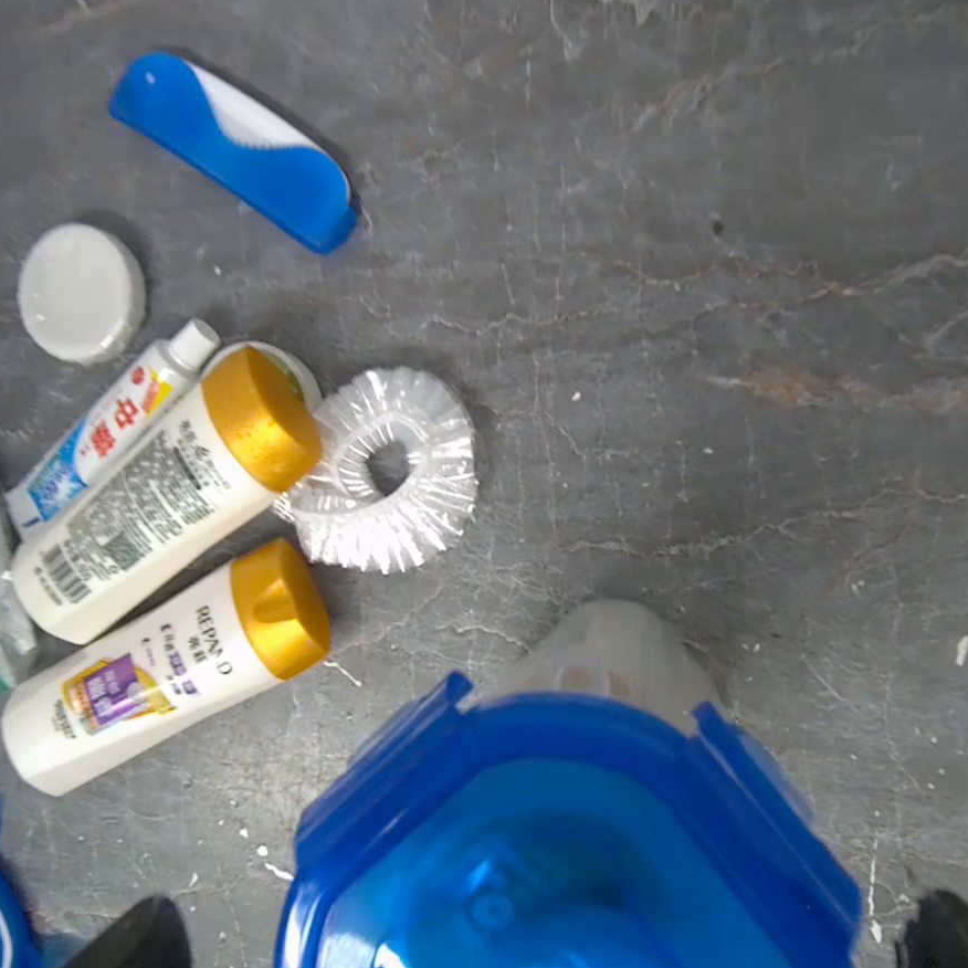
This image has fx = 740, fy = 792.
Would a ruler show the blue case at (181, 104) as wider than 4.7 cm? Yes or no? -> no
How far is the tan cap at (284, 614) to the blue case at (181, 104)? -> 17.0 cm
Please tell me the depth of the blue case at (181, 104) as seen from the camera. -> 25.9 cm
I'm curious how long the blue case at (181, 104) is. -> 9.8 cm
depth from camera for the tan cap at (284, 614) -> 24.3 cm
